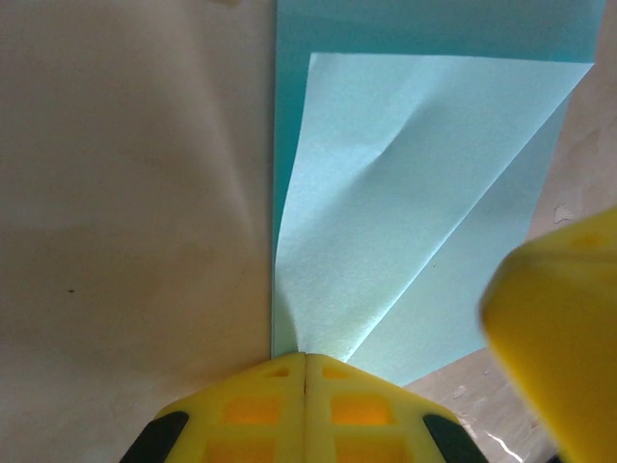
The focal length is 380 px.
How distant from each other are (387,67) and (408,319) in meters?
0.07

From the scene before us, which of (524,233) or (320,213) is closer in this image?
(320,213)

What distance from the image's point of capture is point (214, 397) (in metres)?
0.07

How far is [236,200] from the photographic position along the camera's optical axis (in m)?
0.07

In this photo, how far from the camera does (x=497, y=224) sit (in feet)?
0.38

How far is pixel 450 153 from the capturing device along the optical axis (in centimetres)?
9.1

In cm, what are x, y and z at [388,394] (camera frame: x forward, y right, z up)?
(7.0, 1.6, -3.0)

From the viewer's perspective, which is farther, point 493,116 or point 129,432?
point 493,116

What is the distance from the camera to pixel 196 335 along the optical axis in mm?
74

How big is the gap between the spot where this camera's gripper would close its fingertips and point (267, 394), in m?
0.03

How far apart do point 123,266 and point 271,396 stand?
3.5cm

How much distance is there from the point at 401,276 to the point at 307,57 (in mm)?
61

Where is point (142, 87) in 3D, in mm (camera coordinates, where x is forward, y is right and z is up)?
(53, -23, 21)

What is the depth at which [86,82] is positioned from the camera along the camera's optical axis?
49 millimetres

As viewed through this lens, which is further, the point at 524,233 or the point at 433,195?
the point at 524,233

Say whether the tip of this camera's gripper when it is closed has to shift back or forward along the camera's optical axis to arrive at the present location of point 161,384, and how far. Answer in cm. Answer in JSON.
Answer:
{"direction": "back", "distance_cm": 2.0}

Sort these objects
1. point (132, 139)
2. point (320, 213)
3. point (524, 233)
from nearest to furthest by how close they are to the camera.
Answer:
1. point (132, 139)
2. point (320, 213)
3. point (524, 233)

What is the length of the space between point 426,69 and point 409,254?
1.74 inches

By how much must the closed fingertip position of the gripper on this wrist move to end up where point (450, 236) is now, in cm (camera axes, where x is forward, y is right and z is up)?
(1.2, 4.1, 3.4)

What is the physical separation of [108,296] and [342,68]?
0.184 feet

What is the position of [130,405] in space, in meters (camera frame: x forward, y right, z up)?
(0.072, -0.033, -0.033)

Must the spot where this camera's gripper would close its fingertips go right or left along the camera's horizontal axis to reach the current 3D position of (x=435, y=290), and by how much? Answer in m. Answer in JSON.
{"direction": "right", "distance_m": 0.039}

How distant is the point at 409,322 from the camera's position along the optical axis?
11.2cm

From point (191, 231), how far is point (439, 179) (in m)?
0.06

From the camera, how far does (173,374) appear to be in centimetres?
7.5

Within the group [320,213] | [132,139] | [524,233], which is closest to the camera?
[132,139]

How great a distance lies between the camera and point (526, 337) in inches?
2.30
